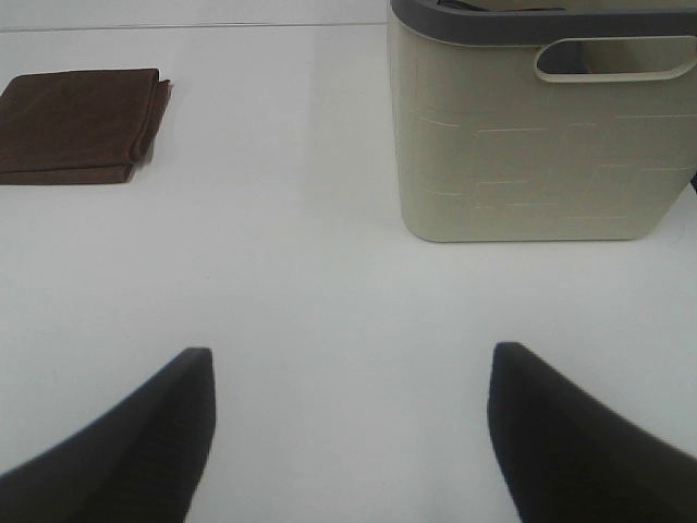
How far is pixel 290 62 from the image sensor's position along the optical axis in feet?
2.122

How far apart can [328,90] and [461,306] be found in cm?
30.9

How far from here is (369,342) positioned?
402 mm

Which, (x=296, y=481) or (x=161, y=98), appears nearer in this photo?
(x=296, y=481)

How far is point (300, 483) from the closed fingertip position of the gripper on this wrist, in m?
0.251

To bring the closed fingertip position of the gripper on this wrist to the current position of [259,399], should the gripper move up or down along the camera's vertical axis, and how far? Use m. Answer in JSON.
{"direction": "down", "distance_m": 0.076}

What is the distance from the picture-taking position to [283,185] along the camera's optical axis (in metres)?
0.513

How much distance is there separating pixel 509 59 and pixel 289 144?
28.6 cm

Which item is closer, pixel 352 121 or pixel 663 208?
pixel 663 208

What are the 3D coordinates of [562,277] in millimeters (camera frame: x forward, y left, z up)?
(437, -170, -27)

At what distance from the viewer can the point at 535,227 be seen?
17.24 inches

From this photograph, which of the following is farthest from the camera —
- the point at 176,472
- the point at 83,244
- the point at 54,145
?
the point at 54,145

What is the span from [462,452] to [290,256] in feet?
0.666

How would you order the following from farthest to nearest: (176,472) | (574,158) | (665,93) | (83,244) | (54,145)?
(54,145) > (83,244) > (574,158) > (665,93) > (176,472)

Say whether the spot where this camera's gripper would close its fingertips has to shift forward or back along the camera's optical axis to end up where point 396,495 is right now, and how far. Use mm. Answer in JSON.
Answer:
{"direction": "forward", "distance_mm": 213}

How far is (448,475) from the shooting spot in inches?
13.39

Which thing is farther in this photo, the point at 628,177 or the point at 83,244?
the point at 83,244

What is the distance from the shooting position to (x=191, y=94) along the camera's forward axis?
0.611 metres

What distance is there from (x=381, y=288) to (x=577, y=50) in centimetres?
34.7

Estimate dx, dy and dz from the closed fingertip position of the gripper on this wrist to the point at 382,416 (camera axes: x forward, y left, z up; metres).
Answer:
(0.245, -0.023, -0.085)

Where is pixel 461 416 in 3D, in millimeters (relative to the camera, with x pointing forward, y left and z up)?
(364, -75, -116)

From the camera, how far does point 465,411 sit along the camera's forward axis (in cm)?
36.6

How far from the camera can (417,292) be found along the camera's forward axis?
1.411 feet

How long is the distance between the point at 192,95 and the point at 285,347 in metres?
0.343

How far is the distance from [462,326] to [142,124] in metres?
0.371

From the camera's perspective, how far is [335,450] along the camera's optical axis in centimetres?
35.2

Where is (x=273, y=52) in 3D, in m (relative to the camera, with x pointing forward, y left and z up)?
(0.661, 0.090, 0.230)
